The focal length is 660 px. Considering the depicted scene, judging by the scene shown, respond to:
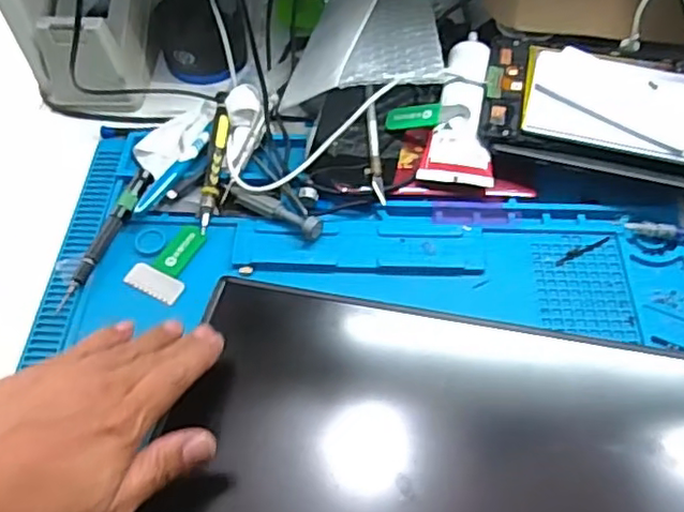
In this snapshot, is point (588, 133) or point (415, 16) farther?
point (415, 16)

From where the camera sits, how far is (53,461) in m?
0.32

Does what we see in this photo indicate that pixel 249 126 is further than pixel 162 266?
Yes

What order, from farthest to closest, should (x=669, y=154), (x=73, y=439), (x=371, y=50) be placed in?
(x=371, y=50)
(x=669, y=154)
(x=73, y=439)

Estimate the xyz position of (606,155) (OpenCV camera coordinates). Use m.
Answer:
(0.203, -0.077, 0.505)

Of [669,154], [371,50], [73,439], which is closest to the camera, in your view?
[73,439]

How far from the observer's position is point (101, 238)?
0.51 meters

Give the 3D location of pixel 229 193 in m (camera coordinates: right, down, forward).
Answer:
(-0.090, -0.050, 0.526)

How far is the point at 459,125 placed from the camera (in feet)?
1.72

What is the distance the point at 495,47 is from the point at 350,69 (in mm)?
141

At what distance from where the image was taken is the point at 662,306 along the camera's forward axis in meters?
0.47

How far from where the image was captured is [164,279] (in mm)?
494

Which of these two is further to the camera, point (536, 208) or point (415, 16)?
point (415, 16)

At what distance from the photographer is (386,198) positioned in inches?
20.29

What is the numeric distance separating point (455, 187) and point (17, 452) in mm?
353

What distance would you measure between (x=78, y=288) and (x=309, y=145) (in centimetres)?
21.3

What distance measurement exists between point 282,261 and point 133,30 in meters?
0.27

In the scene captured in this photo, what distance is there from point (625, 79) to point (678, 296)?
17.7cm

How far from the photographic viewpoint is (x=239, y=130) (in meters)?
0.55

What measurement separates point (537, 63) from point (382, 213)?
7.13 inches

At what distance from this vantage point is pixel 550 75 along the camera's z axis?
0.53 m

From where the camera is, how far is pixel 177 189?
532 millimetres

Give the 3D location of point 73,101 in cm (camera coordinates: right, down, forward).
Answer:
(-24.7, -14.3, 60.6)
